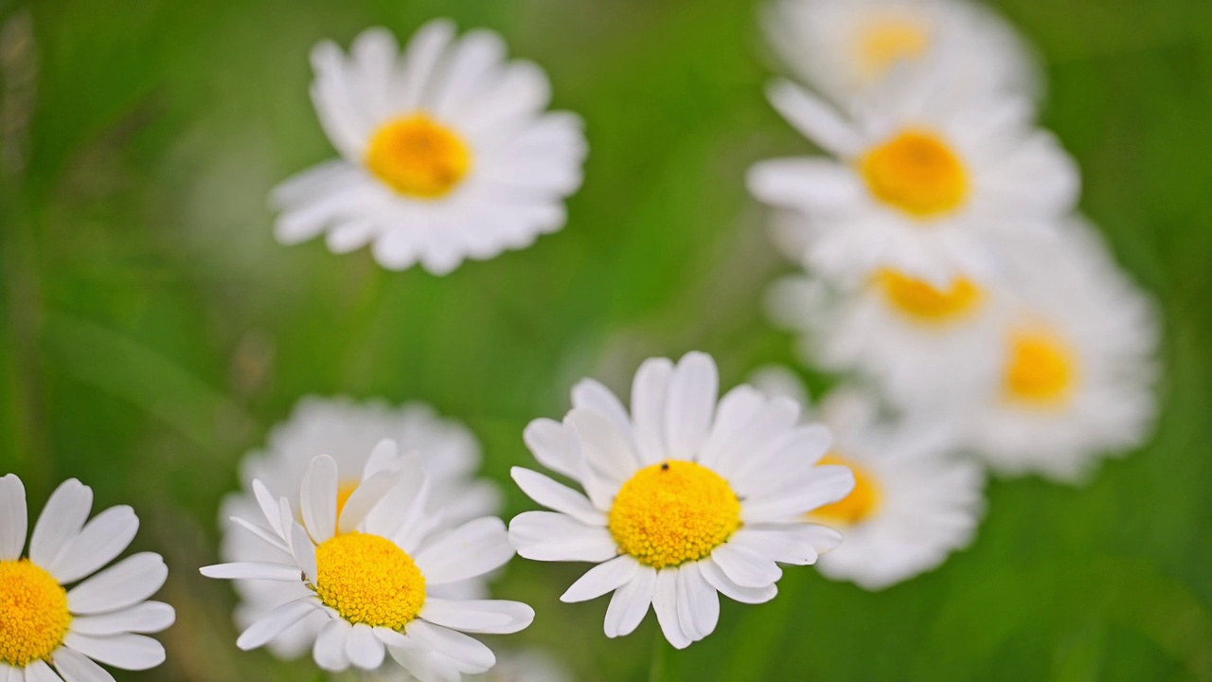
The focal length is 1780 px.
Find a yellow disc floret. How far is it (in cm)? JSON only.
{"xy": [674, 513], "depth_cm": 21.8}
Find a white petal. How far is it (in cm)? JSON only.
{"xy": [479, 616], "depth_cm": 20.8}
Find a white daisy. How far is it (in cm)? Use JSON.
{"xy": [676, 496], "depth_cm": 21.9}
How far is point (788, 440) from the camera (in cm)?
22.5
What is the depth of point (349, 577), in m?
0.21
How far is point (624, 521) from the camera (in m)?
0.22
